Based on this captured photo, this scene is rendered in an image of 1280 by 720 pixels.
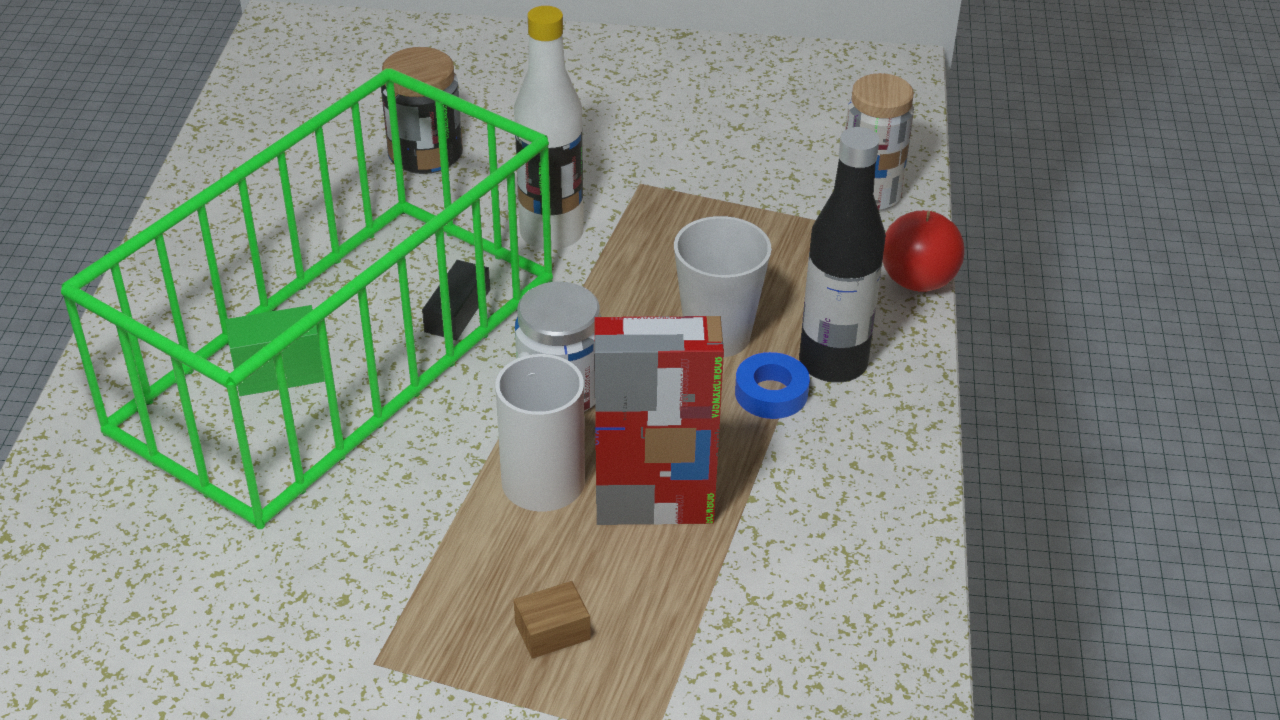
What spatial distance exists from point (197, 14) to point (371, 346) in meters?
2.361

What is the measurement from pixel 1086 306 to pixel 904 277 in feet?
4.691

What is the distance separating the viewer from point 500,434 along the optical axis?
131.1cm

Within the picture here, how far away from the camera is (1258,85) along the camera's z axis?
334.4 cm

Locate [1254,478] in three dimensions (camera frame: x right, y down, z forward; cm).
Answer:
(92.0, 17.7, 256.0)

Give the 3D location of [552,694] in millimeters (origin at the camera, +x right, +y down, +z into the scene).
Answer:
(-62, 237, 1212)

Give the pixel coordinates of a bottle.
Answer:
(561, 124)

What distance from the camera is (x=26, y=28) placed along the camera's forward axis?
344.8 cm

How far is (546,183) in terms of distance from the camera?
1.471 metres

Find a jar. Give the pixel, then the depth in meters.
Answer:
(422, 110), 1.610 meters

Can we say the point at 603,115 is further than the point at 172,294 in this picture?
Yes

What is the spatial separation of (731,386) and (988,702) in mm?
990

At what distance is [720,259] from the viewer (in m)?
1.479

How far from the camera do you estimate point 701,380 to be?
1.228 metres

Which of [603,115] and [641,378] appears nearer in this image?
[641,378]

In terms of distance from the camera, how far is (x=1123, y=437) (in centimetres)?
262.1

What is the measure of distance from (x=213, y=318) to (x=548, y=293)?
32.4 centimetres

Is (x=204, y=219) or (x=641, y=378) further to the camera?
(x=204, y=219)

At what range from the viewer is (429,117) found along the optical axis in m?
1.617
